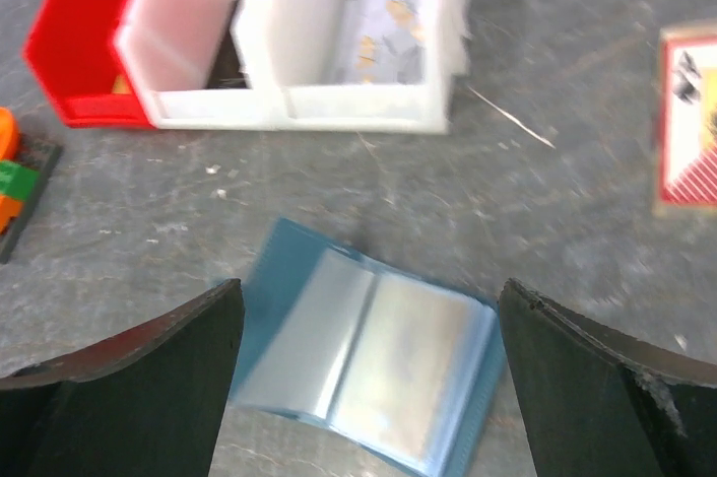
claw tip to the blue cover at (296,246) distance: 0.100 m
